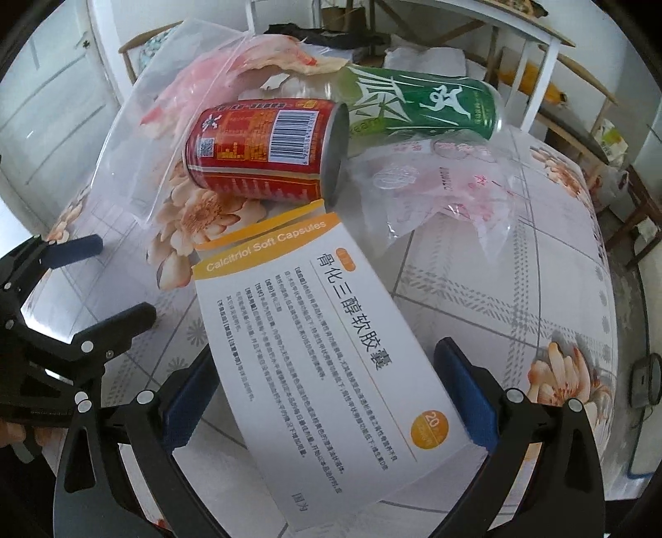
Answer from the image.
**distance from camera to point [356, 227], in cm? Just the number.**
15

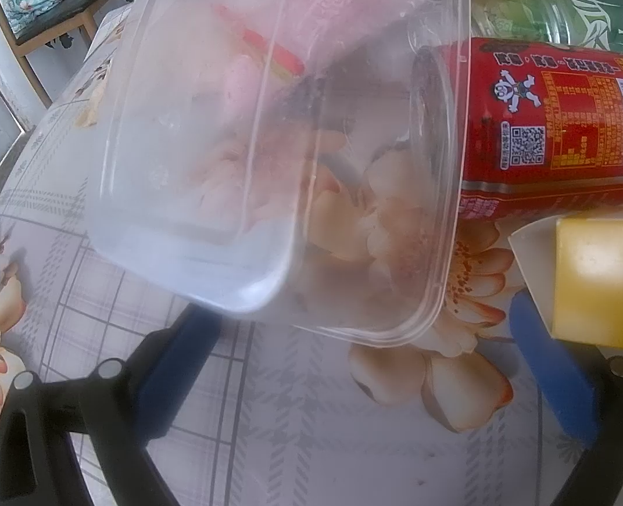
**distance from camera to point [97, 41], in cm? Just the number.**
31

